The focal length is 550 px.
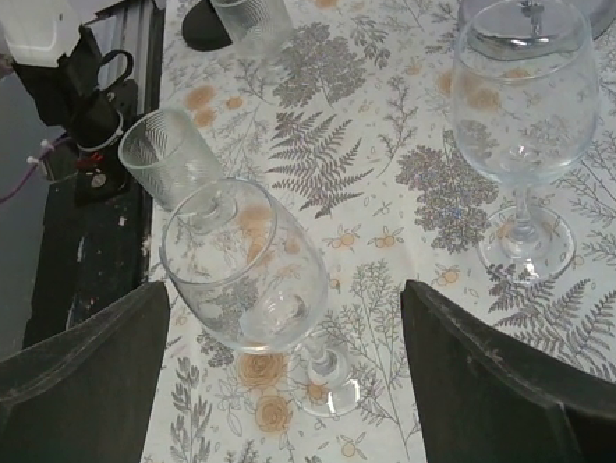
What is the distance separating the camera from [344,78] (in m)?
0.592

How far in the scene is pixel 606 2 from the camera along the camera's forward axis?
50.5 cm

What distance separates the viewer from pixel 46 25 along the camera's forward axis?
0.515m

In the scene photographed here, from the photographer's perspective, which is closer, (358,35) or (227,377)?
(227,377)

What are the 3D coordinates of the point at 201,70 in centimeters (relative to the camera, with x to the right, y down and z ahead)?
(-13.5, -20.4, 68.6)

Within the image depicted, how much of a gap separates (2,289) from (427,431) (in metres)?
0.584

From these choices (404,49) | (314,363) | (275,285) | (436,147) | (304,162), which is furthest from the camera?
(404,49)

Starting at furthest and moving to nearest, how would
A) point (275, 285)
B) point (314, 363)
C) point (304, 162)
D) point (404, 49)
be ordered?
point (404, 49) > point (304, 162) > point (314, 363) > point (275, 285)

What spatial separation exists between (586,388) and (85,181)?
24.98 inches

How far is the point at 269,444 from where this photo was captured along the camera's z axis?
399 mm

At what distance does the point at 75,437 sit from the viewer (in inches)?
3.38

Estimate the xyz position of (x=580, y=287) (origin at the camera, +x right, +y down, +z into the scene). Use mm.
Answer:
(192, 40, 392)

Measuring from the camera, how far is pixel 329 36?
64.0 cm

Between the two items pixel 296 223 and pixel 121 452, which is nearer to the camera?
pixel 121 452

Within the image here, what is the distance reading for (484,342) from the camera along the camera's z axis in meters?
0.101

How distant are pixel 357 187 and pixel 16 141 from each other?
0.517 meters

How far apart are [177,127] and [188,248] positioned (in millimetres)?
227

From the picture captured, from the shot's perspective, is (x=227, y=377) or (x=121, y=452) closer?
(x=121, y=452)

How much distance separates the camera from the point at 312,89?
1.962 ft

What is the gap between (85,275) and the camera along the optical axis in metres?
0.553

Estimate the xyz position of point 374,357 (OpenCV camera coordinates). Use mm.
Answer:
(49, 94, 411)

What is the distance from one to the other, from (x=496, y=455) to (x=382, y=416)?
317 mm

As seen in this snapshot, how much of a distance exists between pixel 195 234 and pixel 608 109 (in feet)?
1.244
